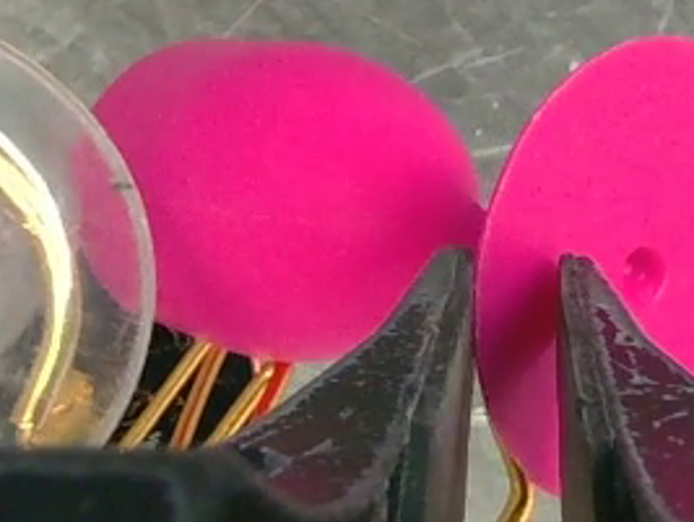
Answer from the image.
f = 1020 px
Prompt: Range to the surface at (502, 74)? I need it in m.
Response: 0.479m

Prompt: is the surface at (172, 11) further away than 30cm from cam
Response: yes

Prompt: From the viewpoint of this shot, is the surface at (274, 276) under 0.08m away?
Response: no

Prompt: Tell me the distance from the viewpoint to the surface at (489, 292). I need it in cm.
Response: 14.8cm

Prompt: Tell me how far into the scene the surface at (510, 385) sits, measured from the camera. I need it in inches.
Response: 5.9in

